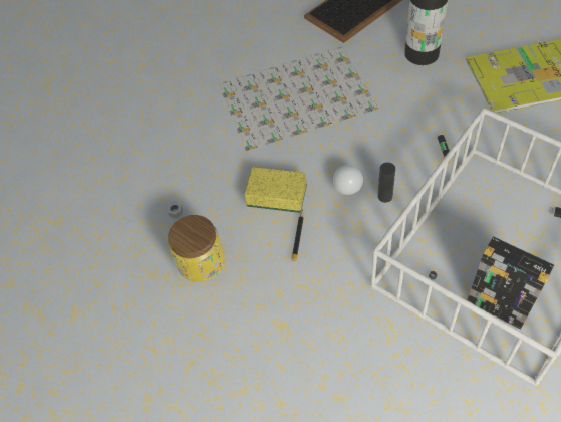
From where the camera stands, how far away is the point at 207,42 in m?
1.534

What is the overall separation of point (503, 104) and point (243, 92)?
0.551m

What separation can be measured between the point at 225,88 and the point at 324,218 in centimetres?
41.1

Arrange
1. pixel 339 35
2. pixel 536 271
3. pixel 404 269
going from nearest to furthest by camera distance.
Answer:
pixel 536 271
pixel 404 269
pixel 339 35

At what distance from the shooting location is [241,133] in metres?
1.366

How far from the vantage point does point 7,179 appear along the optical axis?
1.347 m

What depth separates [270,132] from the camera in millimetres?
1361

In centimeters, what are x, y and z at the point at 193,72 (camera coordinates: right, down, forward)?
(-19.8, -31.3, 148.0)

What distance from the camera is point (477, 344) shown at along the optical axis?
104.2cm

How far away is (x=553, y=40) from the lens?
143.2 centimetres

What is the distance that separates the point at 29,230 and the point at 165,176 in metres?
0.280

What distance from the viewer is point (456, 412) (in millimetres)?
1008

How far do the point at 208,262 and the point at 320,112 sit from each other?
1.463ft

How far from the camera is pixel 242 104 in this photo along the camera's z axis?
55.57 inches

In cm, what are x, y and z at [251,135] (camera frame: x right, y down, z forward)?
(-6.1, -15.8, 136.1)

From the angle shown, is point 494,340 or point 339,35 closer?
point 494,340

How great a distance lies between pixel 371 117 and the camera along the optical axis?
1.363 meters

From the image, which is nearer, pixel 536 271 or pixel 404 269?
pixel 536 271

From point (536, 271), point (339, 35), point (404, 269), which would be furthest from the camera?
point (339, 35)

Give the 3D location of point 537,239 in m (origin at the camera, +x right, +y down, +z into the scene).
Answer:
(0.461, 0.051, 1.167)

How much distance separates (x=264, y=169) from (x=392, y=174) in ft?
0.820

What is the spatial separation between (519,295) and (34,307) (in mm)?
827
